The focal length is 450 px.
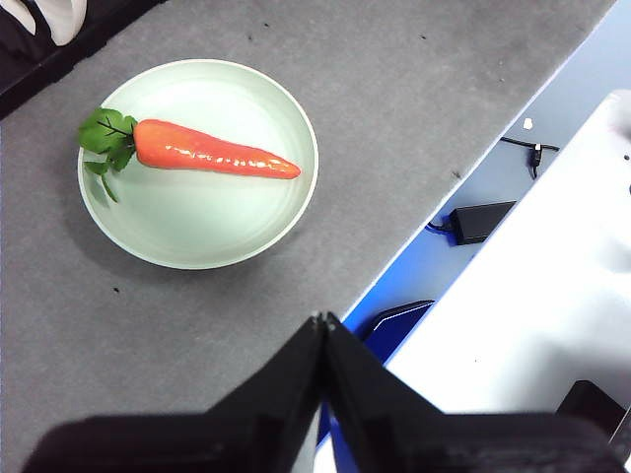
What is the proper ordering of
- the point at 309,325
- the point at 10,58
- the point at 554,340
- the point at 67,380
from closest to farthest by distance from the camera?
1. the point at 309,325
2. the point at 67,380
3. the point at 554,340
4. the point at 10,58

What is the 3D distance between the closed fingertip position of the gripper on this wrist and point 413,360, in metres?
0.265

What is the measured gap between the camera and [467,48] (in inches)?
18.53

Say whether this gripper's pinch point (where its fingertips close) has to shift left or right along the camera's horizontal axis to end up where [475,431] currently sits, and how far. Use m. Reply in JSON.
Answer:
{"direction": "right", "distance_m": 0.017}

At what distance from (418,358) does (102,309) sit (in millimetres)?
258

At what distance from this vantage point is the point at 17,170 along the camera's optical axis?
0.392 m

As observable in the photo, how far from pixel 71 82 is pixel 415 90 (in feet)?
1.085

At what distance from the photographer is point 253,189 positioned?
39.9 centimetres

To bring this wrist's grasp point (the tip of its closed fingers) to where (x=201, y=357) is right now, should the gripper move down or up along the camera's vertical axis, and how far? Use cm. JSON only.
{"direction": "down", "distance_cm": 6.5}

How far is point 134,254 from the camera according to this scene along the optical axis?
36.0cm

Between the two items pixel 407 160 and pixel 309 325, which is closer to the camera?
pixel 309 325

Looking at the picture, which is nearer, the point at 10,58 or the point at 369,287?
the point at 369,287

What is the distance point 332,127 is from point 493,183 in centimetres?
100.1

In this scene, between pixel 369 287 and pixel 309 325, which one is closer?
pixel 309 325

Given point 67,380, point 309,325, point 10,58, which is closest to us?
point 309,325

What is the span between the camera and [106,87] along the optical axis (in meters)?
0.425

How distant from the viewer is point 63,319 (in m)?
0.354

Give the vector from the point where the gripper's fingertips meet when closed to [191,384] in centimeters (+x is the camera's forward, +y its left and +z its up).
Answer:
(22.3, 10.2, -8.4)

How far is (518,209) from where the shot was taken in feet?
1.405

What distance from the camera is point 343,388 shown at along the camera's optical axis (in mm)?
89

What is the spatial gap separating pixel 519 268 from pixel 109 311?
1.141 ft

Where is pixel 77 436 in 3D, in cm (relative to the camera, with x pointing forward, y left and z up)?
(5.4, 2.9, -2.4)

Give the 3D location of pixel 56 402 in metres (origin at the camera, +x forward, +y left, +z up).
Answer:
(0.335, 0.198, -0.123)

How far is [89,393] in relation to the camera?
338 millimetres

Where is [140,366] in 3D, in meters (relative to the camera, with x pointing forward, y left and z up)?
(0.347, 0.141, -0.100)

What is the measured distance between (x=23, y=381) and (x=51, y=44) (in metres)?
0.290

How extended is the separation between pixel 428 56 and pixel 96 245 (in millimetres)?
366
